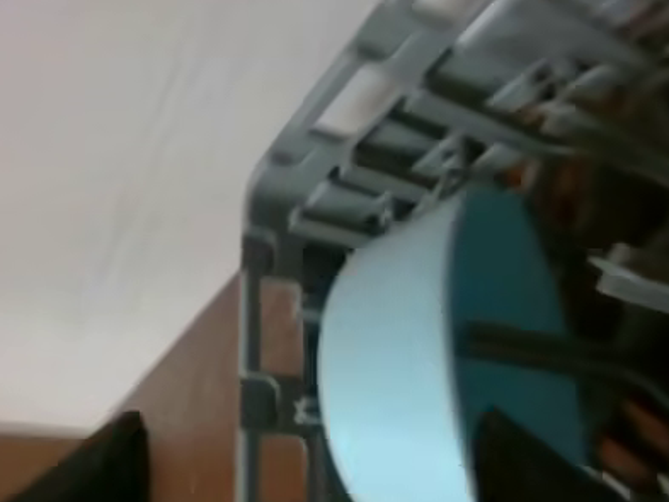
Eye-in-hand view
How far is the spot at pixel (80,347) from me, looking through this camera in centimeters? About 79.5 centimetres
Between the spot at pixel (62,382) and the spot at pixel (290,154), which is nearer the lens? The spot at pixel (290,154)
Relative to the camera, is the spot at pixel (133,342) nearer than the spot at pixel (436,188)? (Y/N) N
